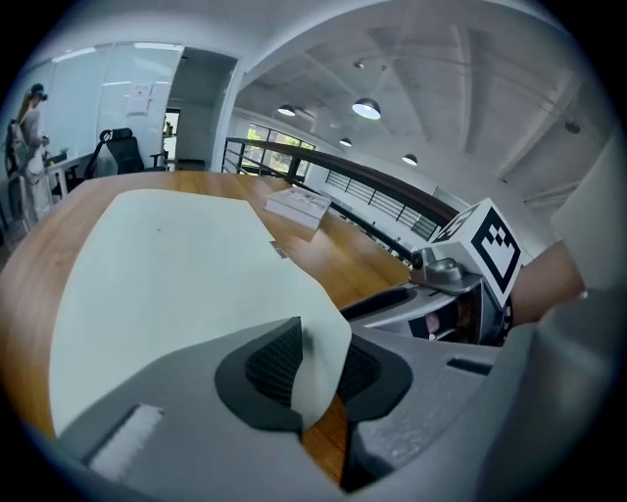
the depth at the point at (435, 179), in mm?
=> 4039 millimetres
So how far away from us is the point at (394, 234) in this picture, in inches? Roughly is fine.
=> 218 inches
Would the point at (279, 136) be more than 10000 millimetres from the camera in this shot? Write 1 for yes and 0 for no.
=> 0
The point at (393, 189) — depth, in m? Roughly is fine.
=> 0.52 metres
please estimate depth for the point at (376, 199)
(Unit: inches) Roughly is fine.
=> 234 inches
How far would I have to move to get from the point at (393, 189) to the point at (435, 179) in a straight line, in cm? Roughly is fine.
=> 585 centimetres
